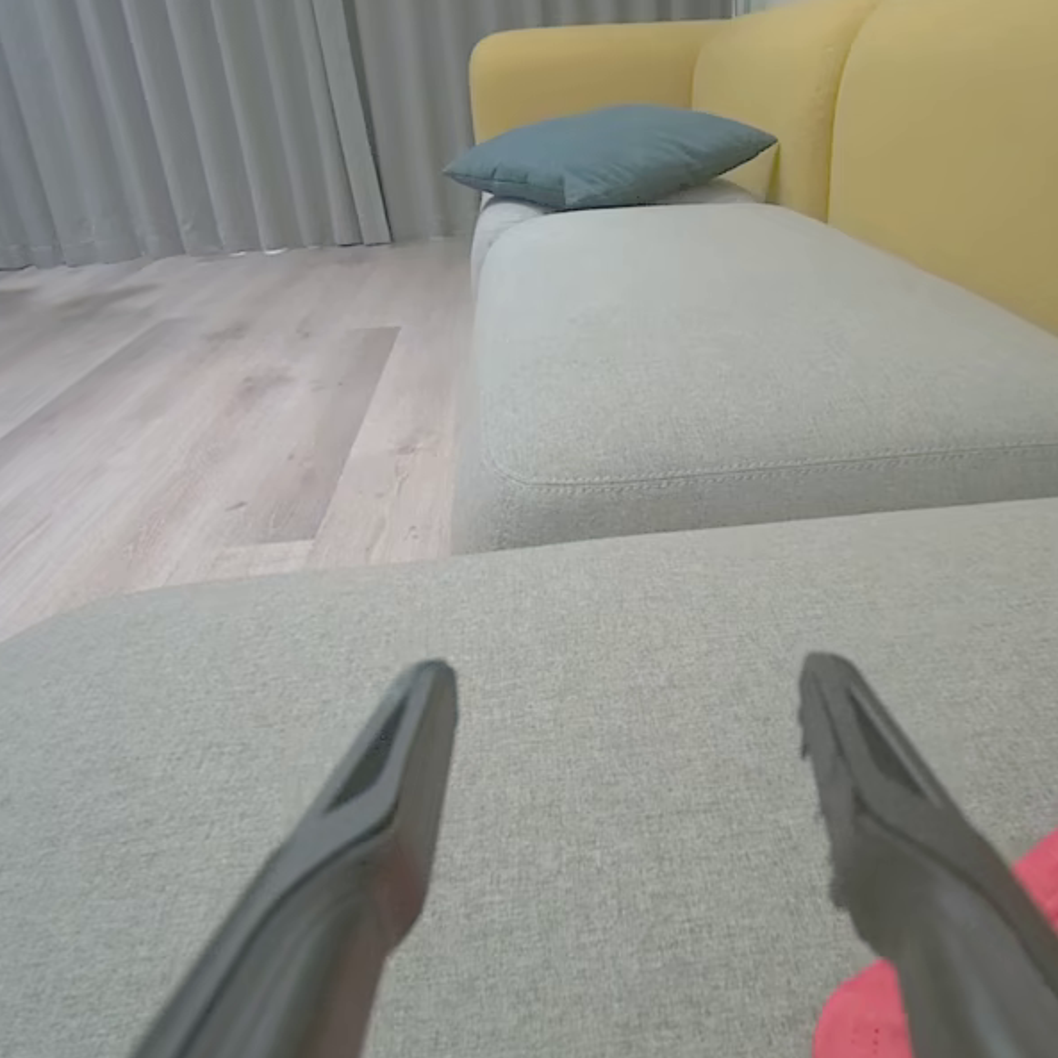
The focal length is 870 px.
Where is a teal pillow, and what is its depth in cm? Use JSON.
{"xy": [627, 154], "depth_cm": 156.7}
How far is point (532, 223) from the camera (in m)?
1.451
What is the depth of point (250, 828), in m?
0.275
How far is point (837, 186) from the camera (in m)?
1.471
